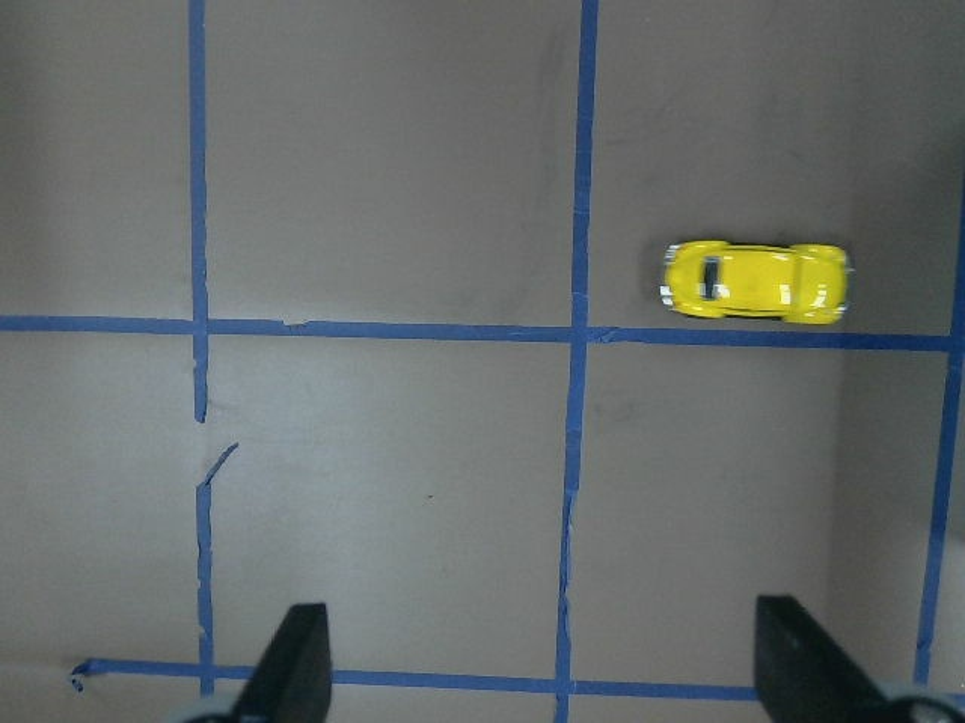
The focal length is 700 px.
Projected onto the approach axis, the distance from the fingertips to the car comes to 27 cm.
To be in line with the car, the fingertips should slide 13 cm right.
